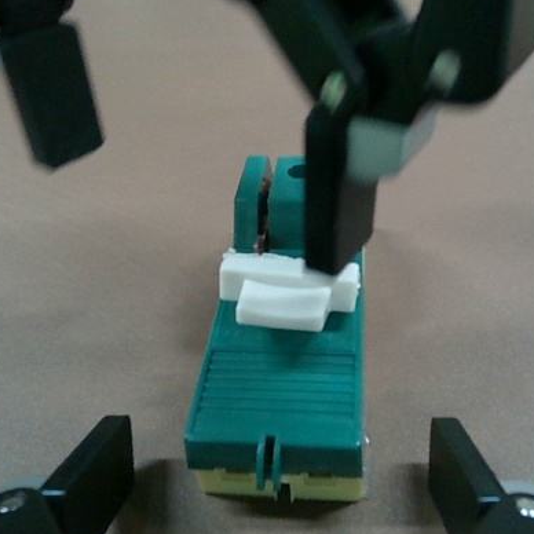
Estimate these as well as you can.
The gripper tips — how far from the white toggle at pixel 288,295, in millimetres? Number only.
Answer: 55
